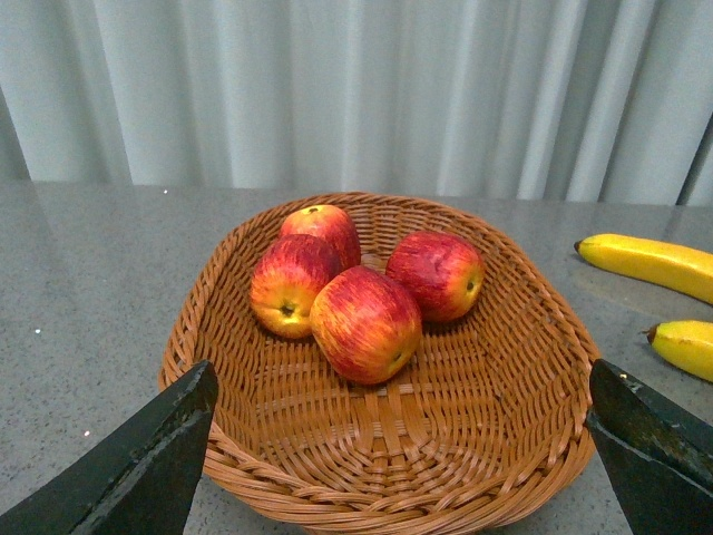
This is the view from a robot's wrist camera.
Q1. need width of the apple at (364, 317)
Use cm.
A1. 6.5 cm

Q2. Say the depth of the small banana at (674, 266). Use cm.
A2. 42.1 cm

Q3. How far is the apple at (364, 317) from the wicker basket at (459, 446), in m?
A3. 0.090 m

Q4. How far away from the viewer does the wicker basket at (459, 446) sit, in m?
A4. 0.249 m

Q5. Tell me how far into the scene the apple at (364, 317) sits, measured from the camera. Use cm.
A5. 25.9 cm

